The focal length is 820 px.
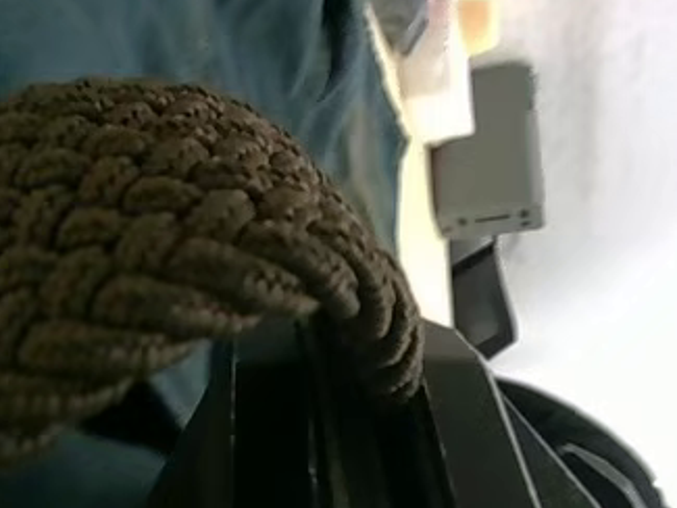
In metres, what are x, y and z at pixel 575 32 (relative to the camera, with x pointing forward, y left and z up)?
(0.864, -0.235, 0.219)

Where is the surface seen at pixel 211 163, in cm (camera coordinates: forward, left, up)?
(6.2, 1.0, 0.7)

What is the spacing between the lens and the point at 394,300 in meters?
0.066

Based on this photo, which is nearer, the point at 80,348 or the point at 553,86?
the point at 80,348

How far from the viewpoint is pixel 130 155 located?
0.202 ft

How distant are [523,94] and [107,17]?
2.386 feet

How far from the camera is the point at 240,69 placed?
0.295 metres

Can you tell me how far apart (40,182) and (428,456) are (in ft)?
0.121

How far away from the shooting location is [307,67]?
0.353 meters

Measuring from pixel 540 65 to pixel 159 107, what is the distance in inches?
34.68

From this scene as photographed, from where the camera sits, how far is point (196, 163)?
2.44 inches

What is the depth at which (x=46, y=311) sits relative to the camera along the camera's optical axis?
2.23 inches

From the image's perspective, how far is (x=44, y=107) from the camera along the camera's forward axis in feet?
0.215

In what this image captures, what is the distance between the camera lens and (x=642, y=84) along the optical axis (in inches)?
36.60

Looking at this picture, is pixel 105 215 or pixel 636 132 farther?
pixel 636 132

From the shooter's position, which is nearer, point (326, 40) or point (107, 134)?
point (107, 134)
